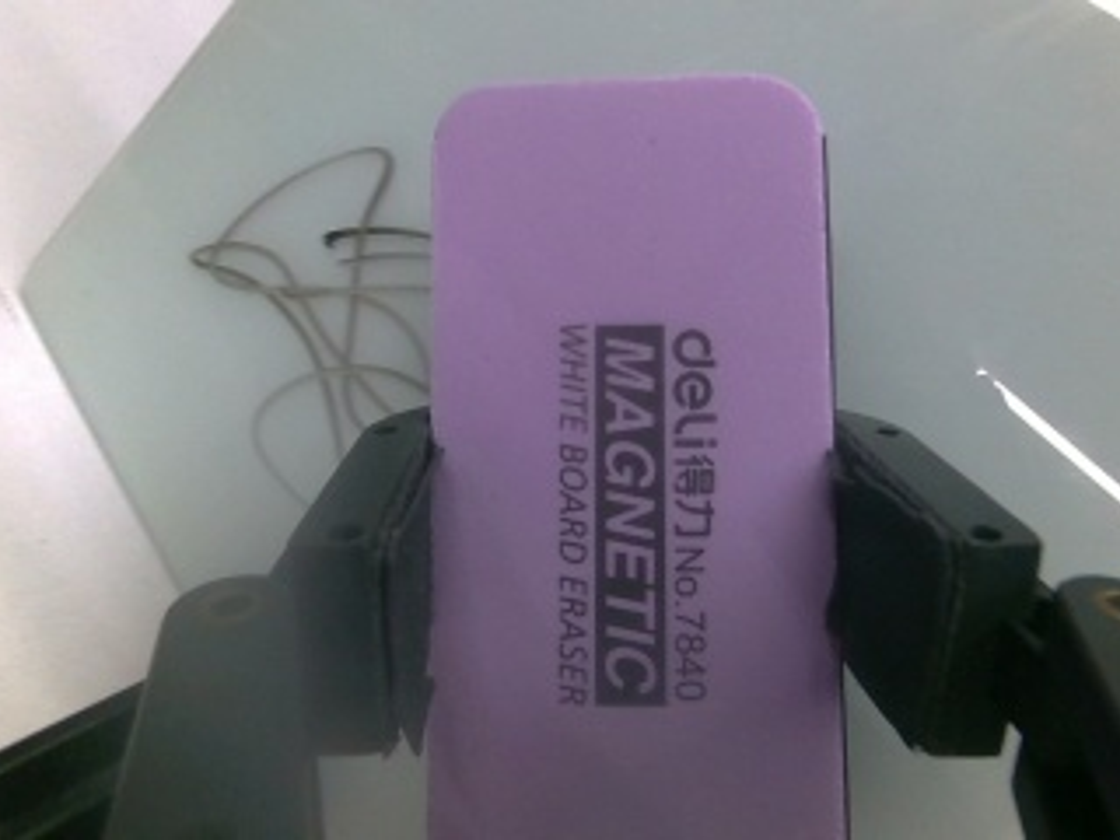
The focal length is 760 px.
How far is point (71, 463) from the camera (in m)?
0.167
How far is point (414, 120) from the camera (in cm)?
14.9
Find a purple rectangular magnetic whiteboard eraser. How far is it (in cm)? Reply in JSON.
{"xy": [638, 719], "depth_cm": 7.7}
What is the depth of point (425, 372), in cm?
14.3
